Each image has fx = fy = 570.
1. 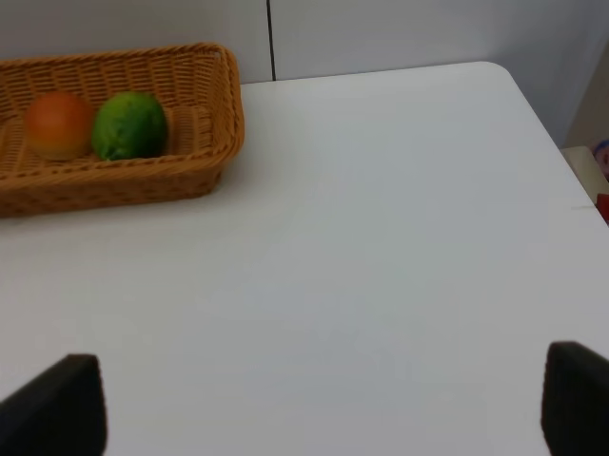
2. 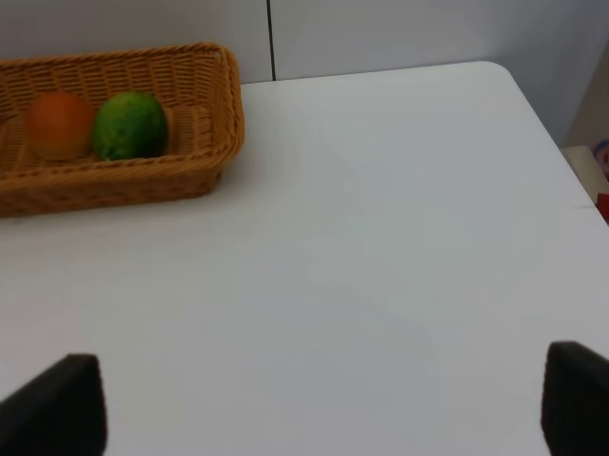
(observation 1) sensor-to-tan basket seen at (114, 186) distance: 48.5 centimeters
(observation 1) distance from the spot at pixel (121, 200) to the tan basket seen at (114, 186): 2.6 centimeters
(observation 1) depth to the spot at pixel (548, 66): 68.3 centimeters
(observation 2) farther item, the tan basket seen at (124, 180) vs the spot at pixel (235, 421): the tan basket seen at (124, 180)
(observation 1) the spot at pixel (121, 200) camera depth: 50.8 centimeters
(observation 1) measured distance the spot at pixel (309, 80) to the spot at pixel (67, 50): 25.8 centimeters
